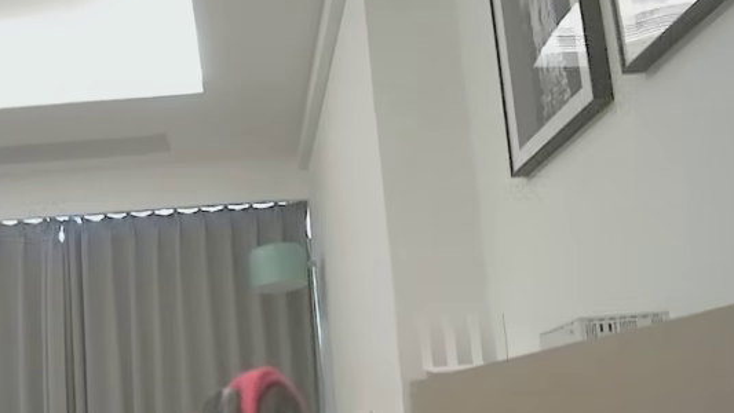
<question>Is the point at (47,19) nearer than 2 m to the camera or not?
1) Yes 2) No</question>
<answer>2)</answer>
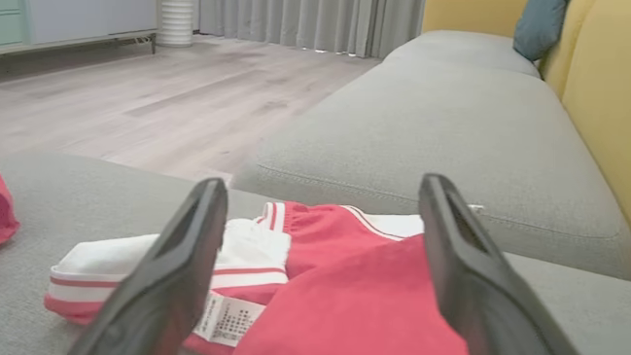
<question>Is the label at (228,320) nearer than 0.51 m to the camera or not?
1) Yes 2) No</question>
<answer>1)</answer>
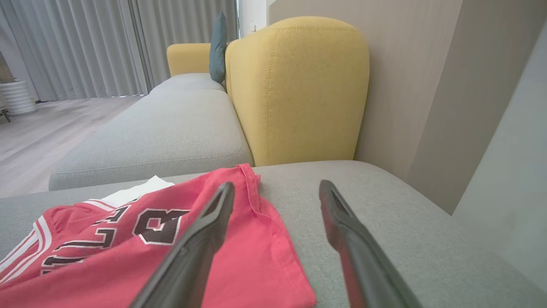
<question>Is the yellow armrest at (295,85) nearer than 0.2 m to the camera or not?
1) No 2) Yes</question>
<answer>1)</answer>
